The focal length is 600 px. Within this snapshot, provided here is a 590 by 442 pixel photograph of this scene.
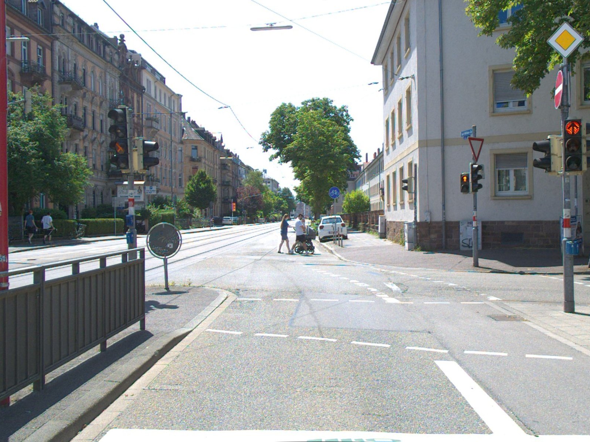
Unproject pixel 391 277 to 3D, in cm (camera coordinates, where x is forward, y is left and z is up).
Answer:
(1516, -248, -137)

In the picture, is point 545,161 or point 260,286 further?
point 260,286

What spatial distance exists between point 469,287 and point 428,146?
36.4 feet

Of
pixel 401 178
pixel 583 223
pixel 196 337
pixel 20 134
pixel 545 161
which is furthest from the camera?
pixel 20 134

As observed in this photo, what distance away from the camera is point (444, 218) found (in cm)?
2265

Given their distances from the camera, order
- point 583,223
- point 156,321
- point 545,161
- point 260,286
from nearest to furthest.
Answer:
point 156,321
point 545,161
point 260,286
point 583,223

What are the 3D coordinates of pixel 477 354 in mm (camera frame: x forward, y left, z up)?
(6863, -2132, -1482)

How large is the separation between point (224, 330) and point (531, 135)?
55.8 feet

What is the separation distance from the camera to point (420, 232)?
23.1m

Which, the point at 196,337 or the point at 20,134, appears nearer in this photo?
the point at 196,337

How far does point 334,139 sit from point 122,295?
1842 inches

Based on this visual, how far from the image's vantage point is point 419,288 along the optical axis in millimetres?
12797

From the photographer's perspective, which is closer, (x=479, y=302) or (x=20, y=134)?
(x=479, y=302)

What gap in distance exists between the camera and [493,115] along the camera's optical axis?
72.2 feet

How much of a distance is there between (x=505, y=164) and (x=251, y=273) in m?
11.3

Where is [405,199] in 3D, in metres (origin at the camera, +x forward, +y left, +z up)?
(26.93, -5.02, 0.94)

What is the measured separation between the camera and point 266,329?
8.31m

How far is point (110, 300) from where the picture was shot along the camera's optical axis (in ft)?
21.0

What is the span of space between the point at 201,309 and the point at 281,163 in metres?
57.5

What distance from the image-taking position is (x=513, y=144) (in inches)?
856

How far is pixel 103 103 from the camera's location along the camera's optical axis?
62506 mm

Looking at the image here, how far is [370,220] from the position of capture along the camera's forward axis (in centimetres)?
4397

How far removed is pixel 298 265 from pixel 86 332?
13.4 meters
